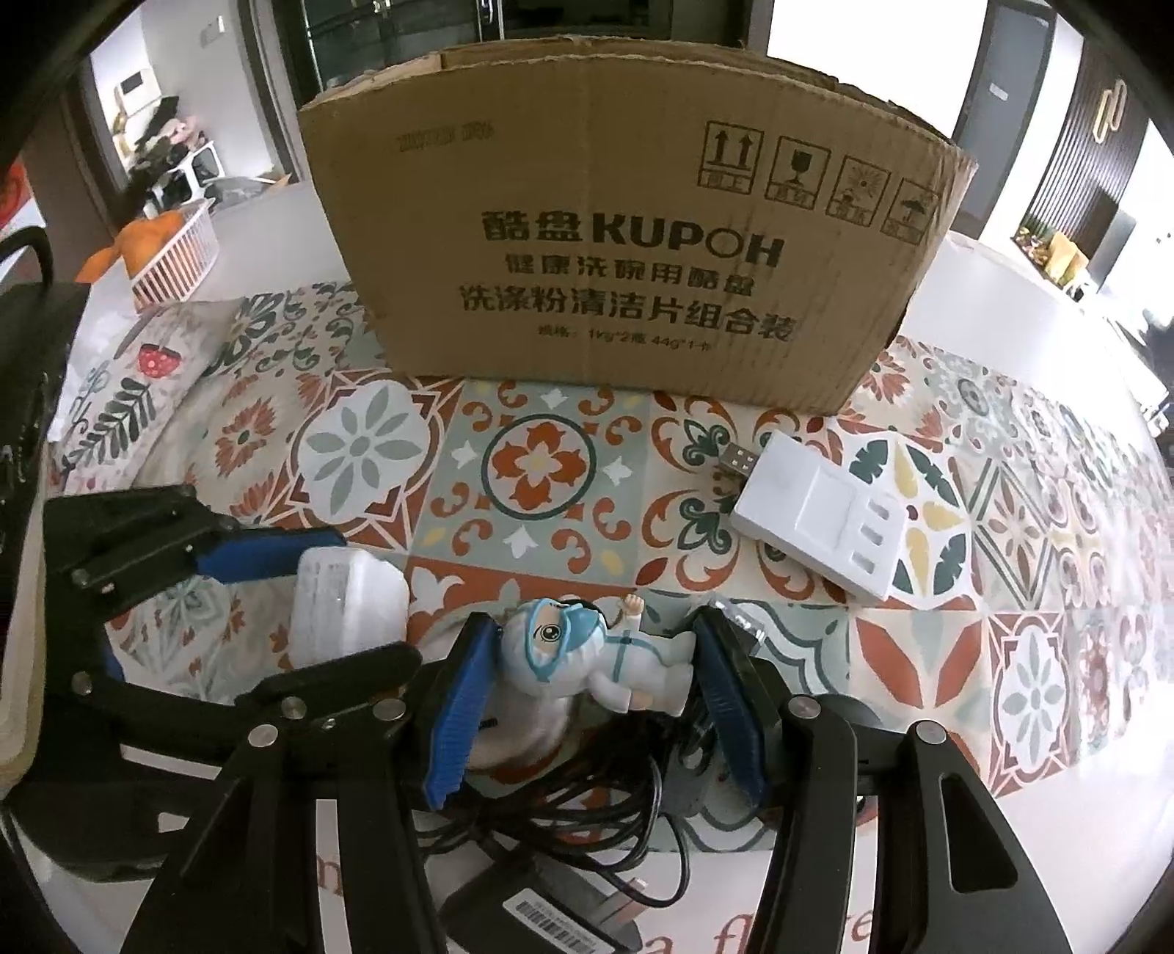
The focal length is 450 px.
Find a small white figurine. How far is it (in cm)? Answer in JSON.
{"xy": [560, 650], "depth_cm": 10.5}
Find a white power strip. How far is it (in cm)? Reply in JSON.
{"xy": [805, 505], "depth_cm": 16.9}
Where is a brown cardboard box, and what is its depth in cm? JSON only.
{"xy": [633, 213], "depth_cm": 12.4}
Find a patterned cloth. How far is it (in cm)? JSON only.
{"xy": [642, 501], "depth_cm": 18.9}
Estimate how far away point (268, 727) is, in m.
0.06
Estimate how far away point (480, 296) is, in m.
0.16
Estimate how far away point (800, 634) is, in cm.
16.2
